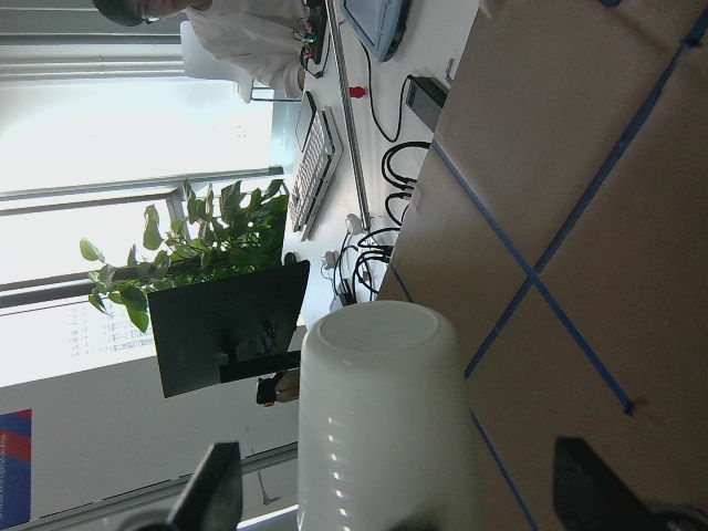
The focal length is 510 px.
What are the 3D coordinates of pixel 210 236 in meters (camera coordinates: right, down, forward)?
(-0.867, -0.175, 3.065)

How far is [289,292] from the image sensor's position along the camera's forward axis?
1.098 meters

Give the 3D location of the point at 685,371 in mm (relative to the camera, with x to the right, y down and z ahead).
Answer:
(256, 82, 399)

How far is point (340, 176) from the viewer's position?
1.182 metres

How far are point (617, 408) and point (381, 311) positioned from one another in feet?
1.119

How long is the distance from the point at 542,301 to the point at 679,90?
0.774 feet

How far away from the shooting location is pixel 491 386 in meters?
0.638

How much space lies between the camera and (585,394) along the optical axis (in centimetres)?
49.9

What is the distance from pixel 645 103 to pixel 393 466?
351 millimetres

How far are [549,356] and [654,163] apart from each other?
0.226 metres

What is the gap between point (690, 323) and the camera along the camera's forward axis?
0.388 meters

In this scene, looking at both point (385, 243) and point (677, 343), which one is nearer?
point (677, 343)

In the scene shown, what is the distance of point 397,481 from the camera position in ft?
0.632

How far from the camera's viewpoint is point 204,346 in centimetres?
113.0

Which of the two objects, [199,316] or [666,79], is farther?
[199,316]

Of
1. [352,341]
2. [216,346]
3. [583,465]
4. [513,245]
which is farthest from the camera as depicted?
[216,346]

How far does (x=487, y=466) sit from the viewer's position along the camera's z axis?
0.679 metres

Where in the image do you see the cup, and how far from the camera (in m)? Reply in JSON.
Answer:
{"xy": [383, 420], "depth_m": 0.194}
